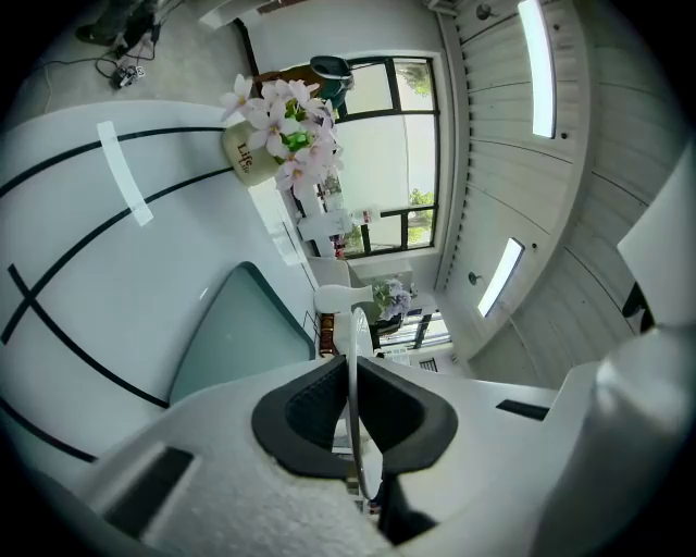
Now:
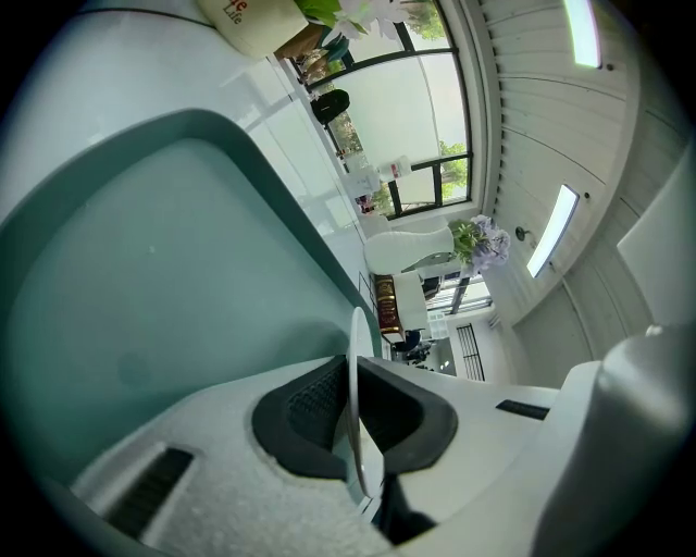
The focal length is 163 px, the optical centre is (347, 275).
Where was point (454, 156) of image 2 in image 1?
[421, 206]
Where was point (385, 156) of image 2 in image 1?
[360, 201]
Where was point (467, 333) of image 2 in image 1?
[429, 367]
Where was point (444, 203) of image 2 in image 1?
[409, 247]
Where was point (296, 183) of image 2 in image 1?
[272, 270]
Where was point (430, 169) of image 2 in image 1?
[398, 216]
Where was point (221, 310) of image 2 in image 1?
[245, 327]
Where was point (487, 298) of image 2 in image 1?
[449, 334]
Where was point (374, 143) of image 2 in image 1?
[352, 188]
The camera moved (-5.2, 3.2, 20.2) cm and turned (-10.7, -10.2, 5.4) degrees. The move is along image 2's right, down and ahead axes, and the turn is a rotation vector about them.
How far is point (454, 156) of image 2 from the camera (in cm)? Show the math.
Match in image 1: (421, 206)
Lens distortion: too large to triangulate
Depth: about 212.3 cm
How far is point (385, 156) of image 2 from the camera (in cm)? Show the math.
Match in image 1: (360, 201)
Lens distortion: too large to triangulate
Depth: about 231.9 cm
